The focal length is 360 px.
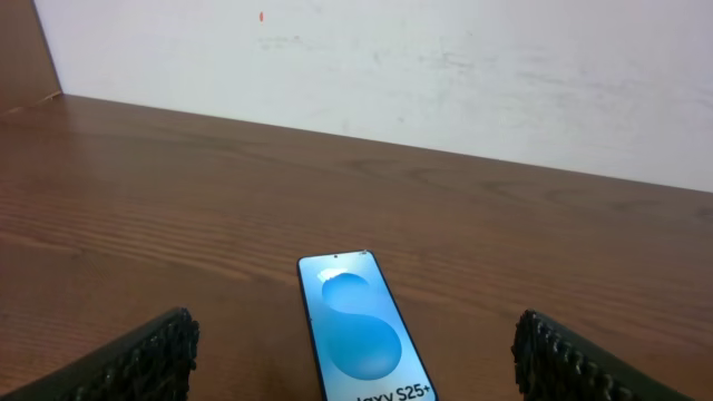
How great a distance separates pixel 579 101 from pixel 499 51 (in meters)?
0.154

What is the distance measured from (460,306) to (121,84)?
635 mm

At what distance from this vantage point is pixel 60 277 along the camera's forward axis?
0.970ft

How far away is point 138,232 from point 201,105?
12.82 inches

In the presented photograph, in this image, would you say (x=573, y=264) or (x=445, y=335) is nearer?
(x=445, y=335)

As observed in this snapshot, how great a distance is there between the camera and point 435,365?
0.271 metres

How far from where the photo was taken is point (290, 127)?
0.619 meters

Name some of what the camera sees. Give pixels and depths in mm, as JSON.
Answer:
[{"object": "pale wall", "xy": [447, 67], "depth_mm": 547}, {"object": "phone", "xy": [359, 328], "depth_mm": 280}]

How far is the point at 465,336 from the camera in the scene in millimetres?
297

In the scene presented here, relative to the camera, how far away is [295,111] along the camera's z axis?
60.3 centimetres

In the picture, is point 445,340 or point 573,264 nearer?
point 445,340

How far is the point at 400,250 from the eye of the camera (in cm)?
38.2

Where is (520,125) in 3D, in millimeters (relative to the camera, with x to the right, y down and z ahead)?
(262, -123, 585)

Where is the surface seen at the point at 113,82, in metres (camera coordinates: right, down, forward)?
(-0.414, -0.199, 0.603)

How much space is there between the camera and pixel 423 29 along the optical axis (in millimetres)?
523

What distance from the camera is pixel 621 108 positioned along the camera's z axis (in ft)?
1.831

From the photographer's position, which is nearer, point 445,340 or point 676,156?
point 445,340

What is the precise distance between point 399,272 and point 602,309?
197 mm
